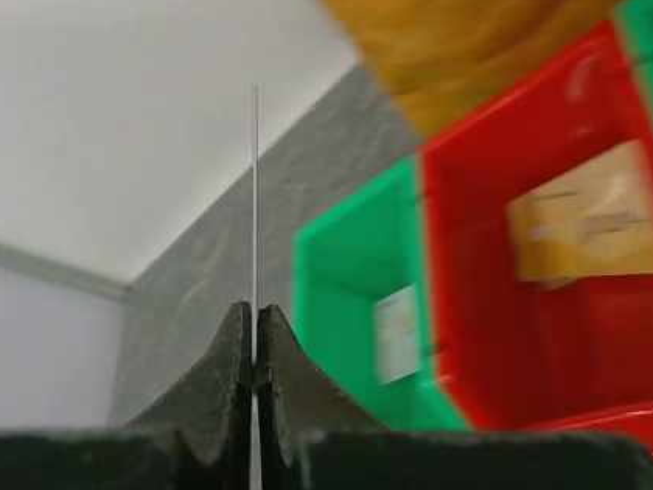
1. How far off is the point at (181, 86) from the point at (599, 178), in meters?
Around 0.486 meters.
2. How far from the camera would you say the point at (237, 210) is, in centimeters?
Around 74.3 centimeters.
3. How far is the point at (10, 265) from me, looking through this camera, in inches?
Around 37.3 inches.
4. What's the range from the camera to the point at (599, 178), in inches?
Around 13.1 inches.
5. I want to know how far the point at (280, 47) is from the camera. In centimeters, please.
Around 63.6 centimeters.
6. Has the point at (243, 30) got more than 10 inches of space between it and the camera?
Yep.
